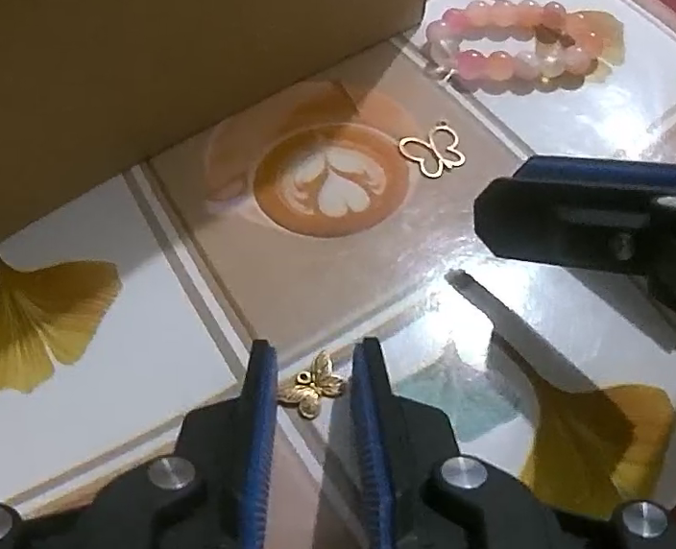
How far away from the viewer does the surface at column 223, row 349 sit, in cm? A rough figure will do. Maybe 13 cm.
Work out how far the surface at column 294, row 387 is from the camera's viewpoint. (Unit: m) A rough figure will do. 0.13 m or so.
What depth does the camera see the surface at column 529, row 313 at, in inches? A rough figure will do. That's 5 in.
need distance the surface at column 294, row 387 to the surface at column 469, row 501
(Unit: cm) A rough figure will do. I get 6 cm.
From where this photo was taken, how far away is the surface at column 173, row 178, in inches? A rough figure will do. The camera is 6 in from the surface at column 173, row 178.
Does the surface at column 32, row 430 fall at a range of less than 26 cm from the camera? yep
